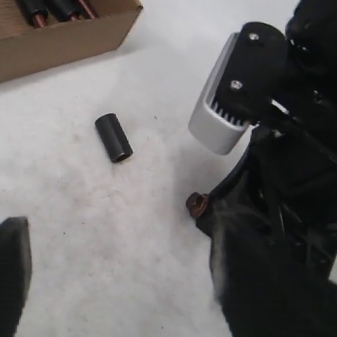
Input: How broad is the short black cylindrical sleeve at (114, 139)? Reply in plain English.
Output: 18 millimeters or so.
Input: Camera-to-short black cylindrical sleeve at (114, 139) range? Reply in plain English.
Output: Close to 277 millimeters.
